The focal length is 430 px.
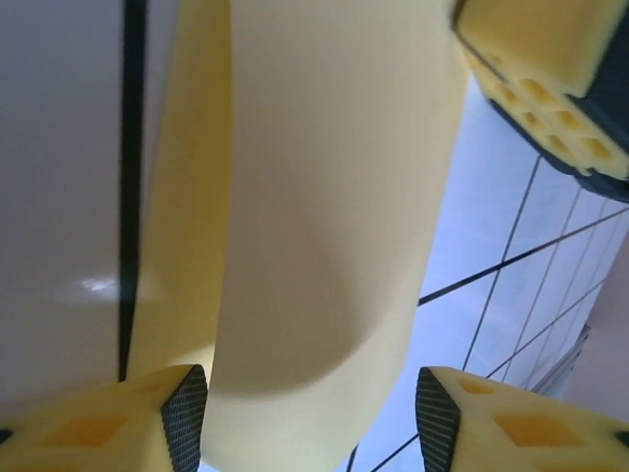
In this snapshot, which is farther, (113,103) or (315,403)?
(315,403)

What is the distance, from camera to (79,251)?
0.239ft

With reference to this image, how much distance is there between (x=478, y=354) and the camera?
0.27 metres

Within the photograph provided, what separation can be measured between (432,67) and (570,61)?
3.5cm

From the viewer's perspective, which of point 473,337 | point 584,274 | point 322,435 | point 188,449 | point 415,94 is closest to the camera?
point 188,449

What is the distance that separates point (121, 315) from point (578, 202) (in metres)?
0.31

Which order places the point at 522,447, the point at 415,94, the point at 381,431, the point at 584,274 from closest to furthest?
the point at 522,447 → the point at 415,94 → the point at 381,431 → the point at 584,274

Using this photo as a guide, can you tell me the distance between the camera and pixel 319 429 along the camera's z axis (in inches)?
5.89

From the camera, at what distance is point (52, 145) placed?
64mm

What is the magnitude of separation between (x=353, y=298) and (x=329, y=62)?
7.0cm

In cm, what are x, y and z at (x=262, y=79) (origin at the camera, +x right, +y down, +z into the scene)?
(-1.0, -3.1, 8.5)

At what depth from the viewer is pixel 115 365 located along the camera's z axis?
8.7 centimetres

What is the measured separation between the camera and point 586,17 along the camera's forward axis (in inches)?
3.82

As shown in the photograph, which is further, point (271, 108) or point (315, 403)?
point (315, 403)

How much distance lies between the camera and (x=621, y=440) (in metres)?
0.06

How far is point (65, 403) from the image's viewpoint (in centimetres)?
7.2

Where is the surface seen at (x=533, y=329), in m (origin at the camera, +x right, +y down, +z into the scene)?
(0.179, 0.077, 0.352)

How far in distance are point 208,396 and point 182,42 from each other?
0.272ft

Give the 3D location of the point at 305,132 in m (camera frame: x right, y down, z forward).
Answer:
(-0.002, -0.024, 0.098)

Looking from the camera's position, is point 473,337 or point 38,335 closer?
point 38,335

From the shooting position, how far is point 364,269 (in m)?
0.13

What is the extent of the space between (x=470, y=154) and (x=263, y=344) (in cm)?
10.4
